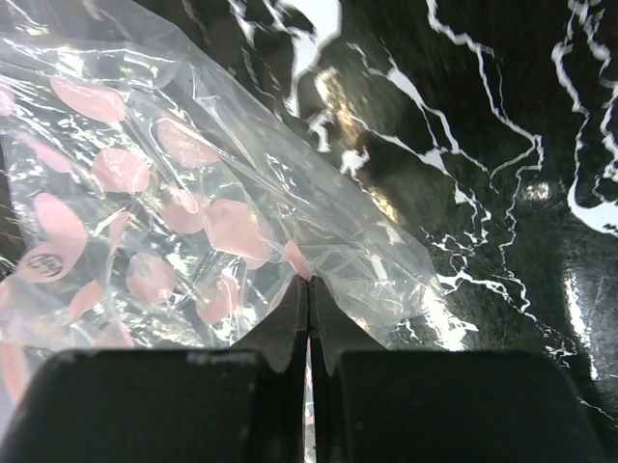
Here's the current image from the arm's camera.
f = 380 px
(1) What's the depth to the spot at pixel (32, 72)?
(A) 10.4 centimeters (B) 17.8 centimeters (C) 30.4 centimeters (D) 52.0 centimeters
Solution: (B)
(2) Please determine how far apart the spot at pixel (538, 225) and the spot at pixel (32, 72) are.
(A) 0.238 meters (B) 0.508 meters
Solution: (A)
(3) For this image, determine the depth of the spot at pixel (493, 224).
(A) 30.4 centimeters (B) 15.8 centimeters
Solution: (B)
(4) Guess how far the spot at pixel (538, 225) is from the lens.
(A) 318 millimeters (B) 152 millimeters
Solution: (B)
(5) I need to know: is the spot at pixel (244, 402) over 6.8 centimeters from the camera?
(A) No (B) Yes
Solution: (A)
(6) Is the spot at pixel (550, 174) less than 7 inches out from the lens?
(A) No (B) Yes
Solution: (B)
